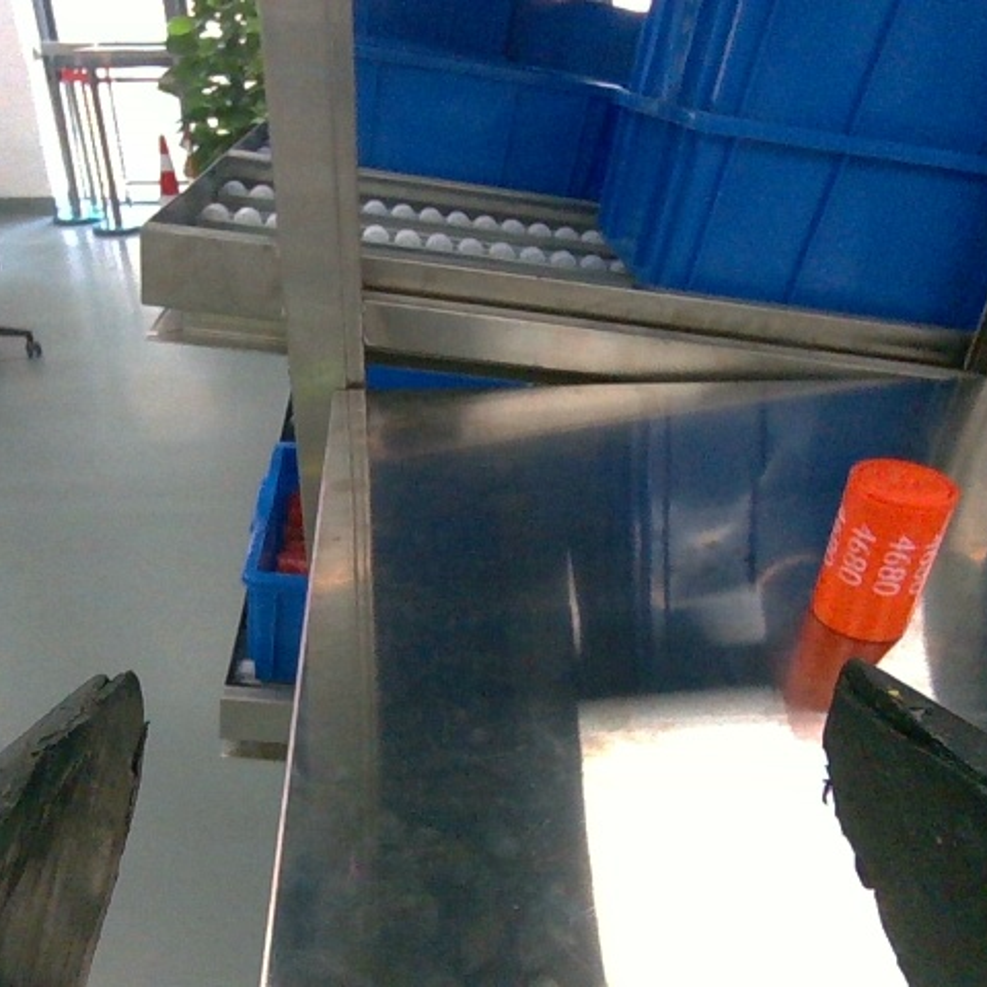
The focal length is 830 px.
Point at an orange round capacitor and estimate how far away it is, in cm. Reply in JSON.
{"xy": [897, 504], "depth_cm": 38.4}
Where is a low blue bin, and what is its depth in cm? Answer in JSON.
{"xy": [733, 206], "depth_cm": 76.4}
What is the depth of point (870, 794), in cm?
9.0
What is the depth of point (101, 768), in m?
0.089
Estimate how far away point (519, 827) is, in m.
0.326
